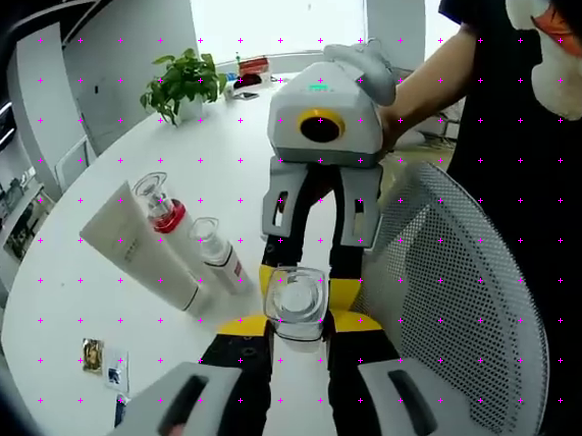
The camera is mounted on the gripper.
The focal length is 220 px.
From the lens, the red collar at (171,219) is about 19.2 cm away.
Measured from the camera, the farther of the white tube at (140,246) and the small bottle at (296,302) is the white tube.
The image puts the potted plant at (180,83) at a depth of 65.5 cm.
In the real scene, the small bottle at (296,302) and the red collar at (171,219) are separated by 16.2 cm, point to point.
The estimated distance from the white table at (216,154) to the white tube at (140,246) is 44.0 cm.
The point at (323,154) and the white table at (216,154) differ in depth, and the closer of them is the point at (323,154).
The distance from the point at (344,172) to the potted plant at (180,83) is 85.8 cm.
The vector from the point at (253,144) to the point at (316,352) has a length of 51.7 cm.
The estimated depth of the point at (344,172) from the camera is 15.4 cm.
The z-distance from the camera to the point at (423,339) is 16.4 cm.
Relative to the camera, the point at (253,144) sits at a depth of 56.1 cm.
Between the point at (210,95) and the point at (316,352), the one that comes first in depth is the point at (316,352).
